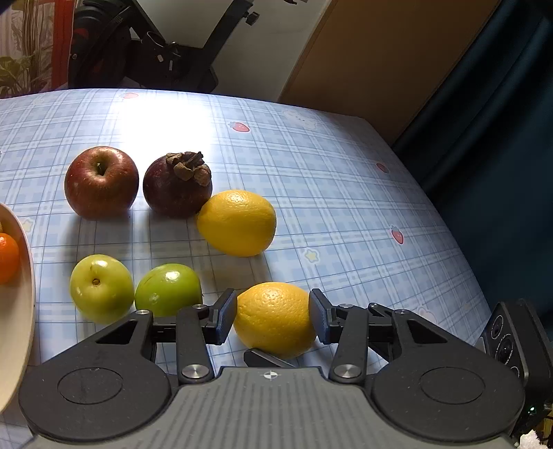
1. What's the camera depth reading for pixel [52, 235]? Roughly is fine.
approx. 0.16 m
2. Say the depth of pixel [216, 105]. Roughly is fine.
approx. 0.36 m
3. Any idea how far pixel [152, 59] is from pixel [422, 283]? Roughly is fine.
approx. 1.08 m
4. Let me know the depth of pixel [152, 59]. Roughly is fine.
approx. 0.74 m
